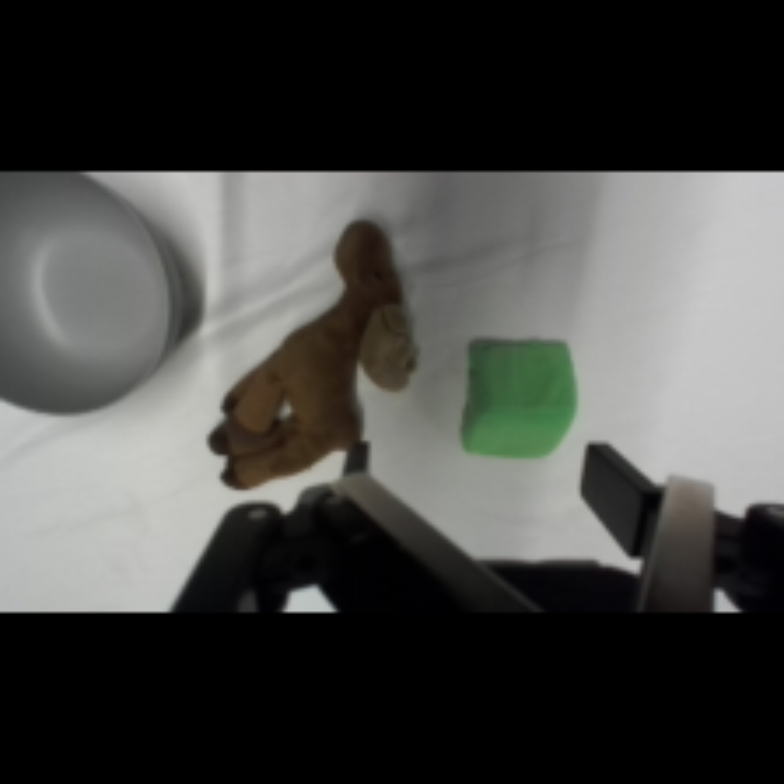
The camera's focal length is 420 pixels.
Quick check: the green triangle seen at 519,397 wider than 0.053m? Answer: yes
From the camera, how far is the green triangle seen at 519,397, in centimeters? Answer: 31.8cm
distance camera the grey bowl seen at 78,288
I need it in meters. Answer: 0.340m
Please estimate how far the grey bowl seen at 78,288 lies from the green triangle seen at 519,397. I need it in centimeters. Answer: 35.9cm
